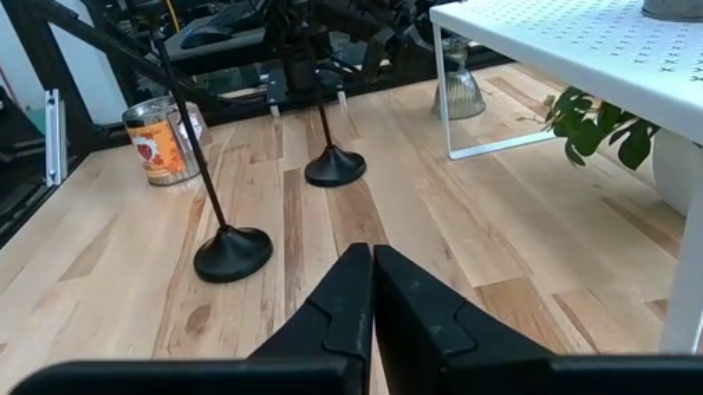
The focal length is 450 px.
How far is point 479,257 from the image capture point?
1.149 ft

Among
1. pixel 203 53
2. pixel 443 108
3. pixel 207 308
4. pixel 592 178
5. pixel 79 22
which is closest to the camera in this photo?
pixel 207 308

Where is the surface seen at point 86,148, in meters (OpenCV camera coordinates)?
(-0.418, -0.076, 0.685)

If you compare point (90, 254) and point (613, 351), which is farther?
point (90, 254)

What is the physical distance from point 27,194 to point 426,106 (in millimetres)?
567

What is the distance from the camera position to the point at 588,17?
0.291 meters

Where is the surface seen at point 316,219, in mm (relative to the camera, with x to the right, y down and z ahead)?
(-34, 21, 430)

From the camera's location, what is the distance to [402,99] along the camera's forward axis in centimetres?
67.3

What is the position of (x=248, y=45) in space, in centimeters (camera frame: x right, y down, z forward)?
(-23.3, -34.5, 99.7)

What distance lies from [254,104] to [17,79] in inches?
116.26

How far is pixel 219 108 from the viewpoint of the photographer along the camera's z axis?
0.705 meters

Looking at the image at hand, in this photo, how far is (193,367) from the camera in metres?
0.034

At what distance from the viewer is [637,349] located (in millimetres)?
263

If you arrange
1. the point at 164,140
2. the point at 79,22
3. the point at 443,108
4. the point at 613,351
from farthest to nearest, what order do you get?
the point at 79,22 > the point at 164,140 > the point at 443,108 > the point at 613,351

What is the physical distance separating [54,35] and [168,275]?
463mm

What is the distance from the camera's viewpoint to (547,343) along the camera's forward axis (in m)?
0.276

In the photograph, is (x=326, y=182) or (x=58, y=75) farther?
(x=58, y=75)

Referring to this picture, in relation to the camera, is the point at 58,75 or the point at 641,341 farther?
the point at 58,75

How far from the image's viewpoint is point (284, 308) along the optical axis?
33.6 centimetres

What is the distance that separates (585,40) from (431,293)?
23.2 cm

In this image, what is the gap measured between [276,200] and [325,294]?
407 millimetres

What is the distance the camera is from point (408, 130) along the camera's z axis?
571mm

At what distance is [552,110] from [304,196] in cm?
24.8
